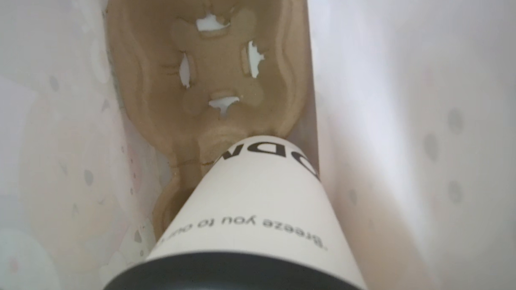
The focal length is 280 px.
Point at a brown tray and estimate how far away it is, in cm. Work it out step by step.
Location: (148, 20)
Opposite edges: (120, 98), (309, 48)
Size in the image = sqrt((309 - 120)^2 + (98 - 48)^2) = 196 px
Physical size: about 12.1 cm
Distance = focal length * physical size / size in the image = 280 * 12.1 / 196 = 17.3 cm
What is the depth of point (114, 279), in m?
0.07
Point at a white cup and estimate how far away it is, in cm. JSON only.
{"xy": [249, 217], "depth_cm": 7.9}
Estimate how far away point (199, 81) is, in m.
0.19
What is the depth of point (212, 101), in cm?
19.9
